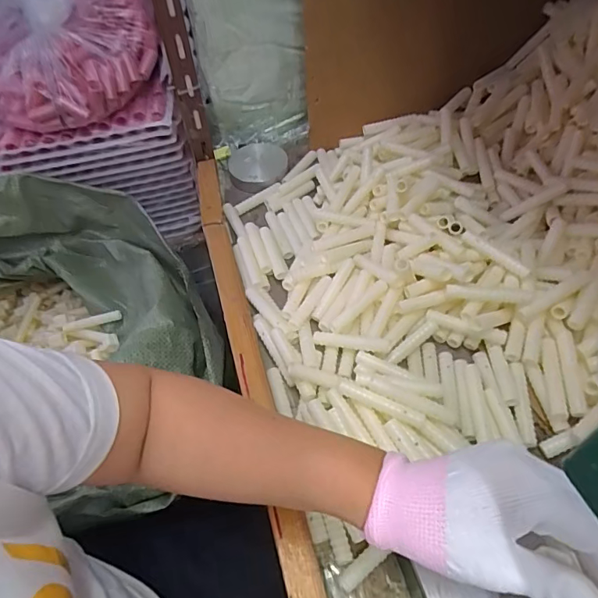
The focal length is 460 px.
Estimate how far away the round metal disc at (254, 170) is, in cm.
67.7
